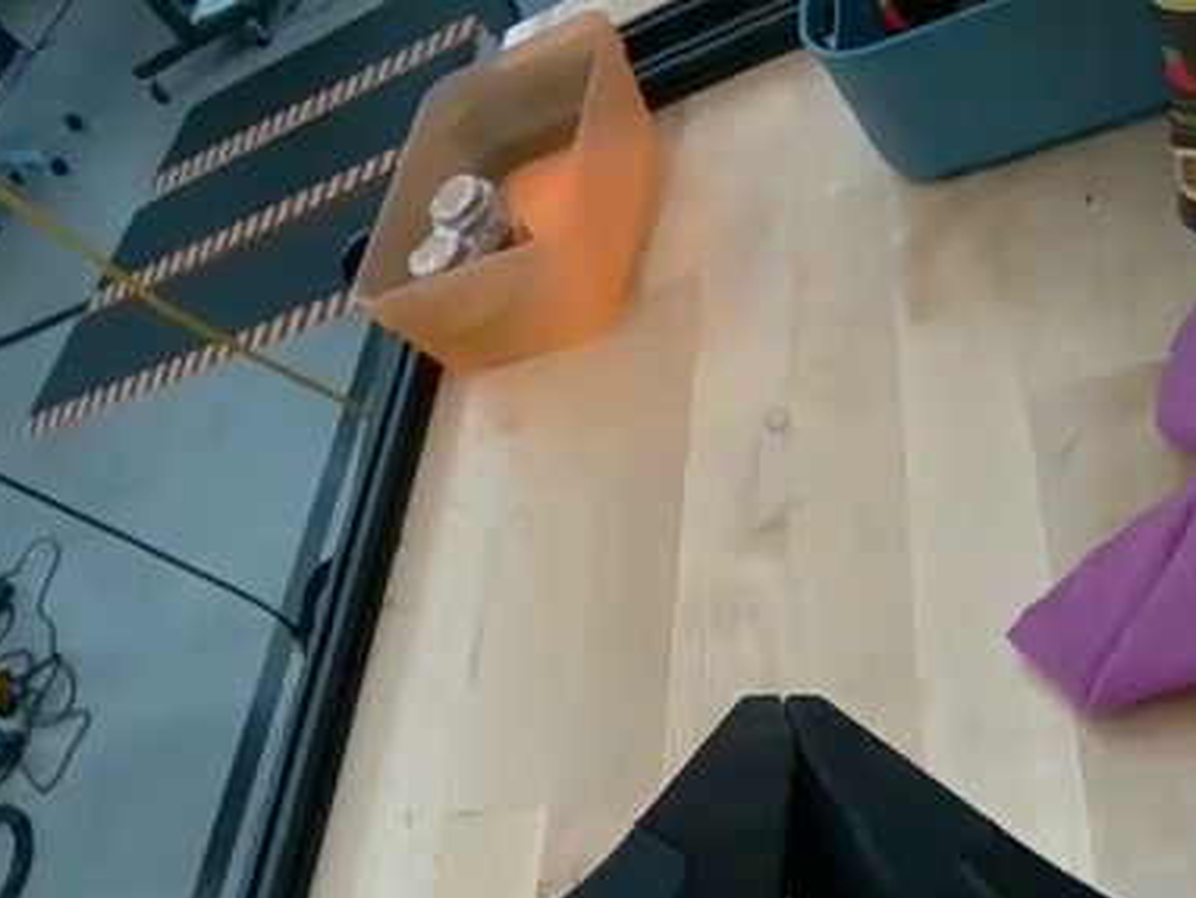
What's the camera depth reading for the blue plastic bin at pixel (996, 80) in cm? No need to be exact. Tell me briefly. I'd estimate 40 centimetres.
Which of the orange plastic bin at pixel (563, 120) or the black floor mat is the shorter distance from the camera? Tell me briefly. Going with the orange plastic bin.
